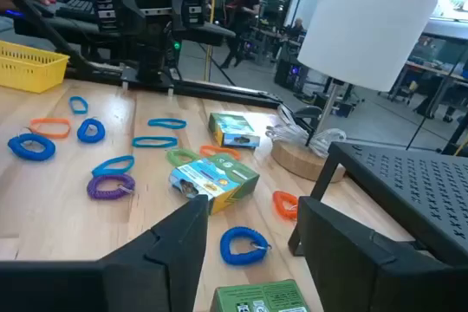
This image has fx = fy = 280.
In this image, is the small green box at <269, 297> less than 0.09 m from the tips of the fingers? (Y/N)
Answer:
N
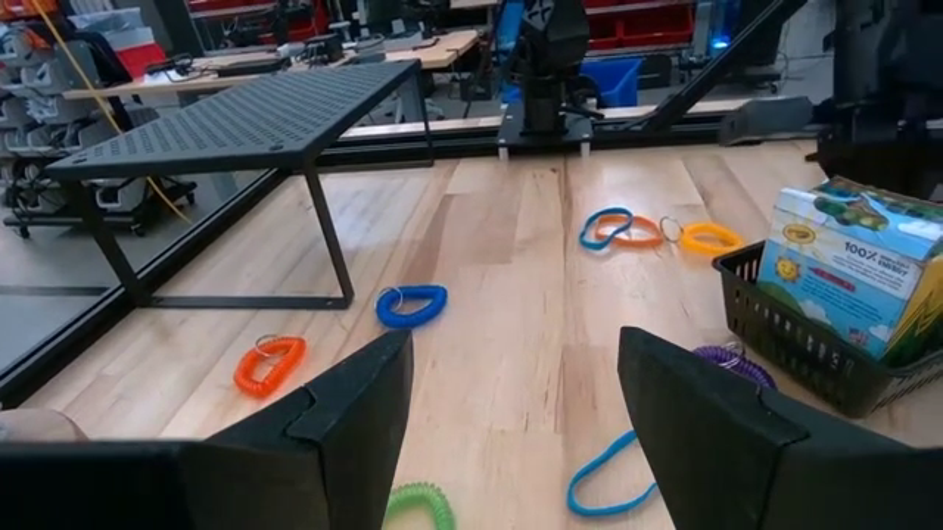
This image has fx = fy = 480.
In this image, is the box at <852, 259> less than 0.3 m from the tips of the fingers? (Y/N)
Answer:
Y
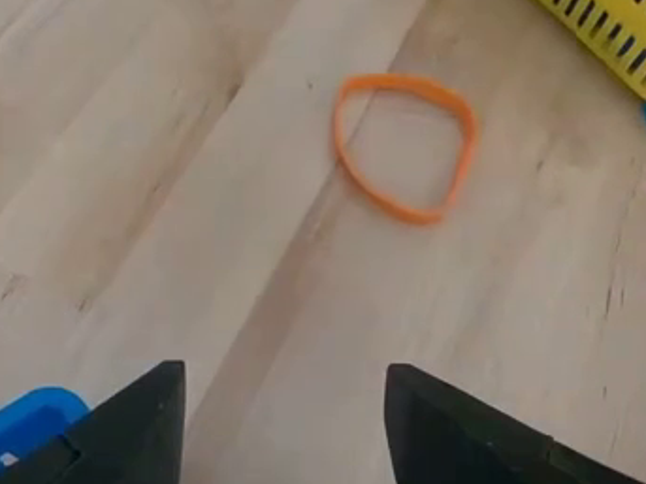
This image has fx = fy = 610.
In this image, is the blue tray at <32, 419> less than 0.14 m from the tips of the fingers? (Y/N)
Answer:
Y
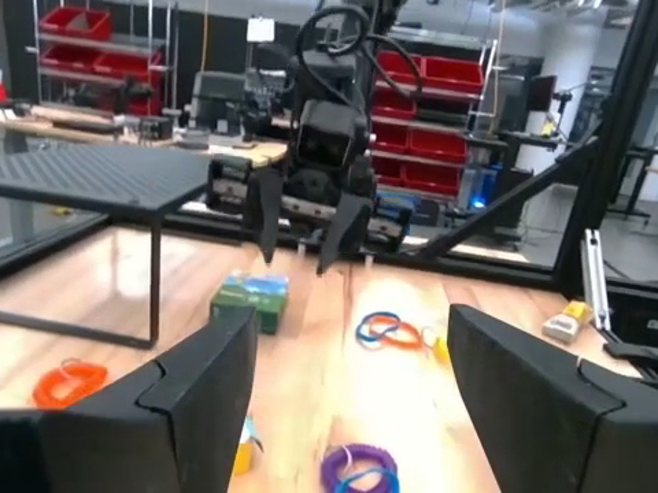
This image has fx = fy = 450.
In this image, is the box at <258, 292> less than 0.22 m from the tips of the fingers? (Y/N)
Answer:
N
